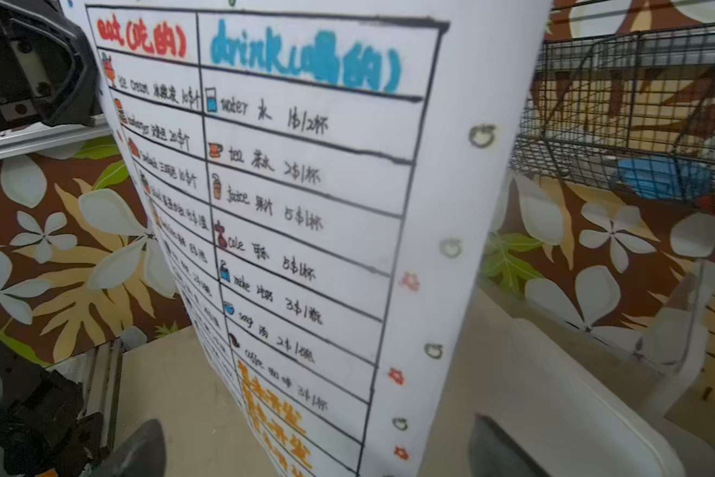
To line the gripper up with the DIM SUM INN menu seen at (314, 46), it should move zero inches left and three inches up.
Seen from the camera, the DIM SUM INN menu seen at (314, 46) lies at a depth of three inches.
